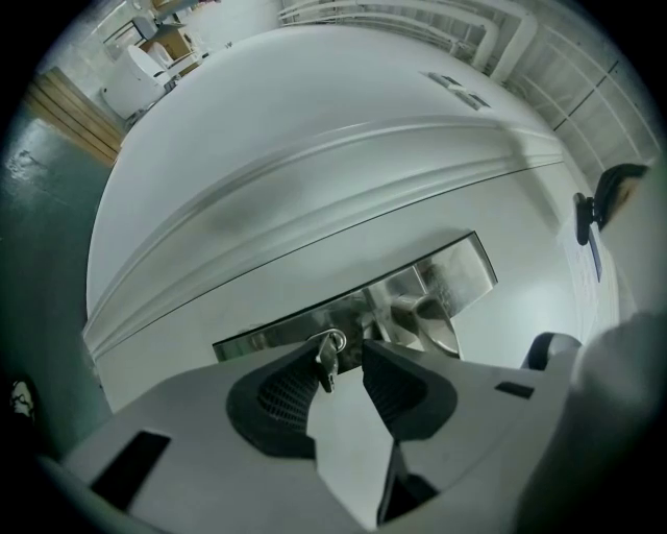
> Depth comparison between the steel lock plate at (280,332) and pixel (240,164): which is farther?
Pixel (240,164)
